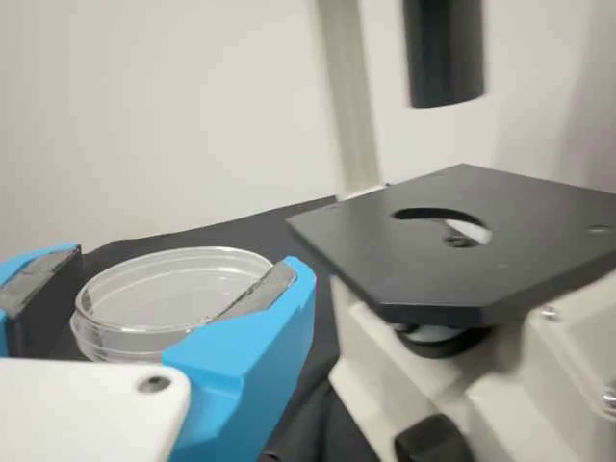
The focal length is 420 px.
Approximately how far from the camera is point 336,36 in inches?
13.51

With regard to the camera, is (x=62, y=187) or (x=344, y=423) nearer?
(x=344, y=423)

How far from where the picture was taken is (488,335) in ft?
0.864

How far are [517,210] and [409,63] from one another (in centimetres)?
11.3

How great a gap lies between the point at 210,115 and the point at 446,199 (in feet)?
2.099

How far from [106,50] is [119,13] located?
68mm

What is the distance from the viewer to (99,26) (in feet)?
2.485

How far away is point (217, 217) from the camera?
907 millimetres

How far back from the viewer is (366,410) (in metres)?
0.347

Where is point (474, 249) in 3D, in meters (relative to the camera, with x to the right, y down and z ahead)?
(0.090, 0.011, 0.229)

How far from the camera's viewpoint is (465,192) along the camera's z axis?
30.9cm

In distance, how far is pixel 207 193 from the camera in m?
0.887

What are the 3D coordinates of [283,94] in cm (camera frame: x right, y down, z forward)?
(-5.0, -26.9, 83.6)

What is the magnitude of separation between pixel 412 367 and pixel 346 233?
0.098 meters

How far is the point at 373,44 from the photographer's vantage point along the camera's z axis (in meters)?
0.766

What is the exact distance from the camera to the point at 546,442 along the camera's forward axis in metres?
0.192

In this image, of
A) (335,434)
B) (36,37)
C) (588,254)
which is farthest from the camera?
(36,37)

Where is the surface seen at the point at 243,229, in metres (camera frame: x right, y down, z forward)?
(-0.132, -0.001, 0.843)

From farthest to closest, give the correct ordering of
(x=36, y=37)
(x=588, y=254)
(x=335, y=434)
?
(x=36, y=37) > (x=335, y=434) > (x=588, y=254)

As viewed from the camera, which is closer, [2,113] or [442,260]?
[442,260]

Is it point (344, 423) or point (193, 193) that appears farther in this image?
point (193, 193)

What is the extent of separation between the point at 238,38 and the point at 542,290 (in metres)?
0.751

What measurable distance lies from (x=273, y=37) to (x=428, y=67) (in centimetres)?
64.4
